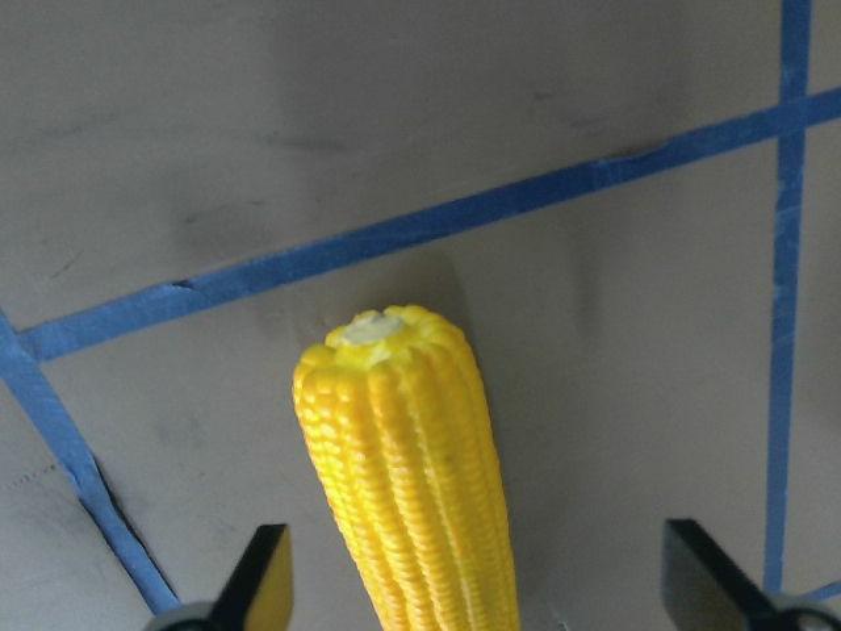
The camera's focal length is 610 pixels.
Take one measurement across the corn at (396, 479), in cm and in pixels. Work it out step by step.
Actual size: about 4.9 cm
Edge pixels: (326, 494), (497, 459)
Size in pixels = sqrt((497 - 326)^2 + (494 - 459)^2) = 175 px
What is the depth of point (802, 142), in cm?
19.0
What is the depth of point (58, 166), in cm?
15.0
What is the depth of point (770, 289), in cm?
21.2
